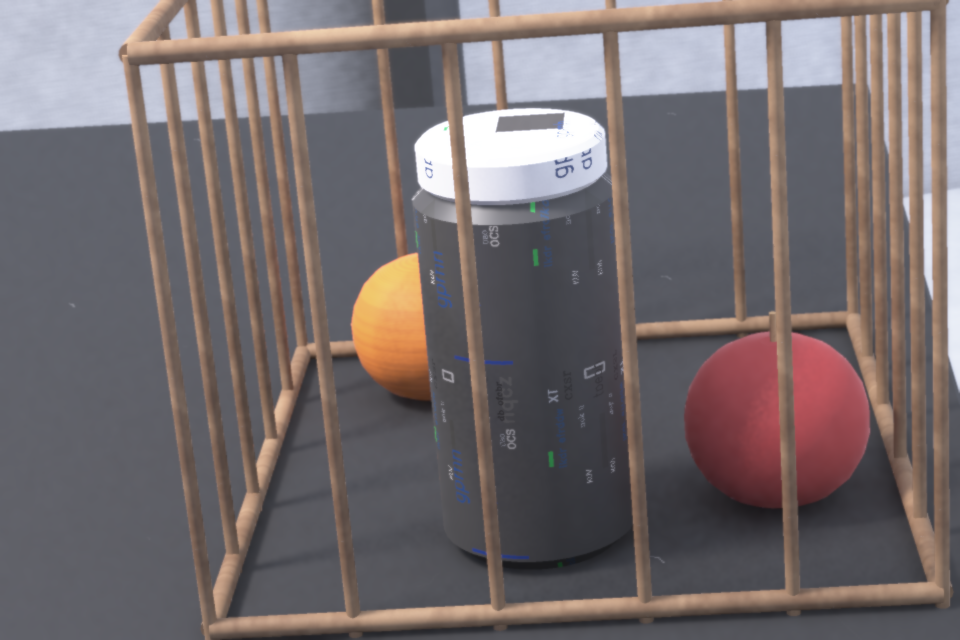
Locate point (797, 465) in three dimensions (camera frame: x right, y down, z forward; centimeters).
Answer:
(10.6, 4.8, 71.8)

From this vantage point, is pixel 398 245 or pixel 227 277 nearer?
pixel 227 277

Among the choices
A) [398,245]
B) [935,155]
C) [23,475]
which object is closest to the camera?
[935,155]

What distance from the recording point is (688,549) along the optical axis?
0.725 m

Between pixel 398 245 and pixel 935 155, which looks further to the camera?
pixel 398 245

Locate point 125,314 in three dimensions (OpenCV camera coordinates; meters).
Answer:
(-0.163, -0.003, 0.991)

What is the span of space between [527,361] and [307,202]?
3.80 inches

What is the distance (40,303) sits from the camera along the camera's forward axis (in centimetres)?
101.6

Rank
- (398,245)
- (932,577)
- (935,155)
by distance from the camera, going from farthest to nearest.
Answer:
(398,245)
(932,577)
(935,155)

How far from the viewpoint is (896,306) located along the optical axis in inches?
29.15

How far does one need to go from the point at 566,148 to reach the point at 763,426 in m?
0.119

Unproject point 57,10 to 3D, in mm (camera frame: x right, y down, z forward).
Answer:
(-684, -501, 3498)

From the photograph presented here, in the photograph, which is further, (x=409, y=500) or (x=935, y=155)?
(x=409, y=500)

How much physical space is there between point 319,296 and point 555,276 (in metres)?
0.079

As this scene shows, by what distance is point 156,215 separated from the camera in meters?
0.640

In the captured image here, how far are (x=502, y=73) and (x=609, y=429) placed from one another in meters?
0.211

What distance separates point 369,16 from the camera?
3.645 m

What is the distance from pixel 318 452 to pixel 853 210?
24.0 centimetres

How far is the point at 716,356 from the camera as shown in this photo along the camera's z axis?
0.741m

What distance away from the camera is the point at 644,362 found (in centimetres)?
88.4

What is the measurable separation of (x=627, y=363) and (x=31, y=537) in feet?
0.820

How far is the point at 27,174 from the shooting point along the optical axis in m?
1.228

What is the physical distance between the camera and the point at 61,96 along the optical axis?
3.544 meters
